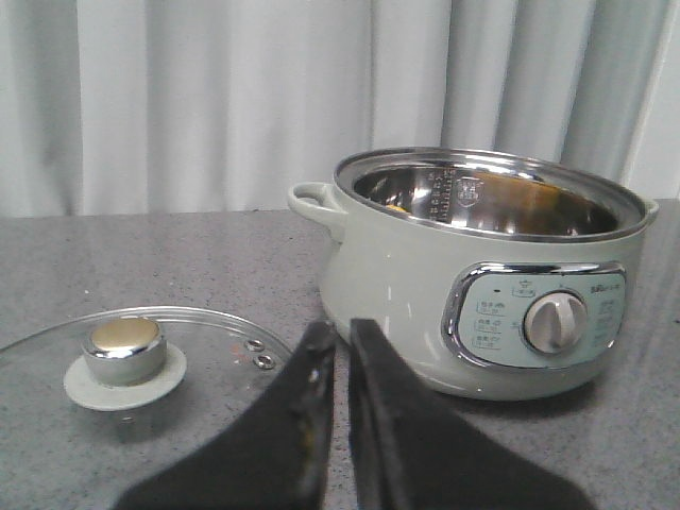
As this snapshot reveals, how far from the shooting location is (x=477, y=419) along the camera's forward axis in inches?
14.65

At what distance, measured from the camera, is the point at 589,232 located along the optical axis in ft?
1.46

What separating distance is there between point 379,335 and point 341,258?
29.4 cm

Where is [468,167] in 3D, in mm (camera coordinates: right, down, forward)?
(127, -66, 521)

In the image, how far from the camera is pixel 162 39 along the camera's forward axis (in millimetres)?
605

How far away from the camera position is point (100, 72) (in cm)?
60.0

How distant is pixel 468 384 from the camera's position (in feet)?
1.18

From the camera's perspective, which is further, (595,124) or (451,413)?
(595,124)

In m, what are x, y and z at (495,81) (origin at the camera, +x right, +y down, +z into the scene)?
(0.211, -0.208, 0.717)

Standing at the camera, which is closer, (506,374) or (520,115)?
(506,374)

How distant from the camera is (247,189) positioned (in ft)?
2.33

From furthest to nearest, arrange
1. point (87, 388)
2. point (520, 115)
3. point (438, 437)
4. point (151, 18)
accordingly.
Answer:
1. point (520, 115)
2. point (151, 18)
3. point (87, 388)
4. point (438, 437)

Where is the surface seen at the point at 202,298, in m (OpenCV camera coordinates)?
(-0.132, 0.061, 0.500)

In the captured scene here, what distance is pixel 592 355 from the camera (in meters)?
0.36

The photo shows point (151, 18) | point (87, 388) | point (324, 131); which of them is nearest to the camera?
point (87, 388)

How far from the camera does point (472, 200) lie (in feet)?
1.72

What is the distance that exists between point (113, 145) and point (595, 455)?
586 mm

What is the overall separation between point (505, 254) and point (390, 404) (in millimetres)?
266

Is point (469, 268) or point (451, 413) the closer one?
point (451, 413)

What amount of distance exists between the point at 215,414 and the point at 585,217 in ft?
1.12

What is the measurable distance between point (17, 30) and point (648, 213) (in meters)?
0.62

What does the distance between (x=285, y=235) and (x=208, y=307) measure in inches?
7.41

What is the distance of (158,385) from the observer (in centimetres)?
32.4
